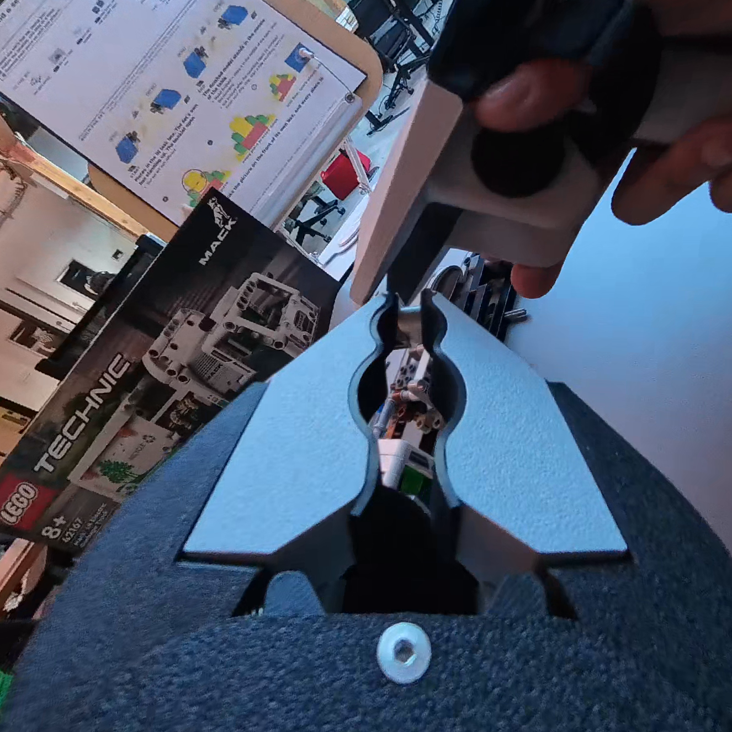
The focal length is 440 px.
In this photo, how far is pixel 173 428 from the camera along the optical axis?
46.1 centimetres

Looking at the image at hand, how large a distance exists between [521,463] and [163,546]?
0.057 m

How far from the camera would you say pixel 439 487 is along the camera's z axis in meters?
0.075

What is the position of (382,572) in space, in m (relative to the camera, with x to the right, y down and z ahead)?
(0.007, 0.076, 0.170)

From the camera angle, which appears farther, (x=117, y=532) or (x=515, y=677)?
(x=117, y=532)

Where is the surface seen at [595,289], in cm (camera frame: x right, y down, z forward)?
(13.6, -4.6, 24.6)

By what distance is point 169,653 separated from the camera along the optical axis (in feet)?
0.179

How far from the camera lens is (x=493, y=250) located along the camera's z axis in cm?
17.2

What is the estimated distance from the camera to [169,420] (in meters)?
0.458

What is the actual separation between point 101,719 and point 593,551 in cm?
6.1

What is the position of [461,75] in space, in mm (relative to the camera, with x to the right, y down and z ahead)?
(26, -77, 112)

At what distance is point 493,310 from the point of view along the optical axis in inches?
11.72

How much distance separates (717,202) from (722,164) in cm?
2.1

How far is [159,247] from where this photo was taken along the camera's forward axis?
1292 millimetres

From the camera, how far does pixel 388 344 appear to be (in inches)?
5.06

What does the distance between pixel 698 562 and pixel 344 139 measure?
56.7 centimetres

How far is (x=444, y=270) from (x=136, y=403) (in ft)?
1.024

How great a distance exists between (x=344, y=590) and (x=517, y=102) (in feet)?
0.638

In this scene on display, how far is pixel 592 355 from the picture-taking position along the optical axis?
22.4 centimetres
